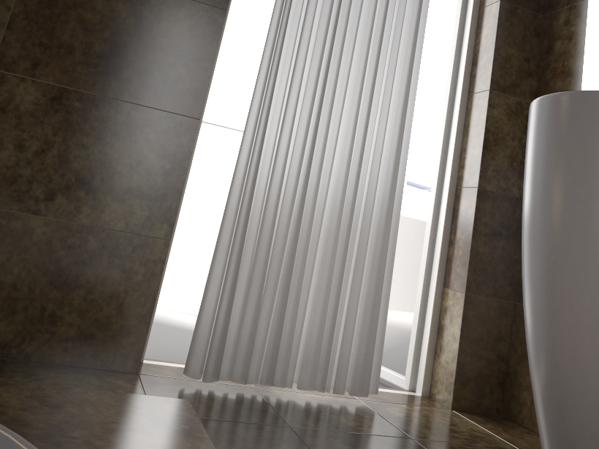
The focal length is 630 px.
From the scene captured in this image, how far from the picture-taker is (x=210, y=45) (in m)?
1.90

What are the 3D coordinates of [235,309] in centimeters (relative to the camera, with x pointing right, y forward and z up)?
(-18, 192, -23)

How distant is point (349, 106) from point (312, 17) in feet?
1.03

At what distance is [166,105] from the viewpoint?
1869 mm

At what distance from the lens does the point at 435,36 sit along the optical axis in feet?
8.39

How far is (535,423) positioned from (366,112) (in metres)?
1.09

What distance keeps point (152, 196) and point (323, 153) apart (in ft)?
1.74

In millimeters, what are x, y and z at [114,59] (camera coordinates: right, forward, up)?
(-545, 1812, 473)

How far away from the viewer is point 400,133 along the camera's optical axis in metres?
2.06

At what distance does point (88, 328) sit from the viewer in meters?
1.84

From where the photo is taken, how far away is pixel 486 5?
2326 millimetres

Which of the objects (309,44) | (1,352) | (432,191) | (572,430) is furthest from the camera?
(432,191)

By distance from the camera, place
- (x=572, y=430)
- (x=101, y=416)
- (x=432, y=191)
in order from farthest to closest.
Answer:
(x=432, y=191)
(x=572, y=430)
(x=101, y=416)

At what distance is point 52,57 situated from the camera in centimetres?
176

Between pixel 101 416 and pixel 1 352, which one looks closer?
pixel 101 416

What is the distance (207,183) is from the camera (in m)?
4.41

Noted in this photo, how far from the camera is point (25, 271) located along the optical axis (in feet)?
5.85

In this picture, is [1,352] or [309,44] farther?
[309,44]

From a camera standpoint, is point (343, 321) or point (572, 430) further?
point (343, 321)

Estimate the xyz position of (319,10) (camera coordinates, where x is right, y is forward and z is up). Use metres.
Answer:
(0.06, 1.99, 0.69)

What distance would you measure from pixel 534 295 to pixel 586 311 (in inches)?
5.6

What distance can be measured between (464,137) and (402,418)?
982 millimetres

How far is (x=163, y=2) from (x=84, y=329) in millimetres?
943
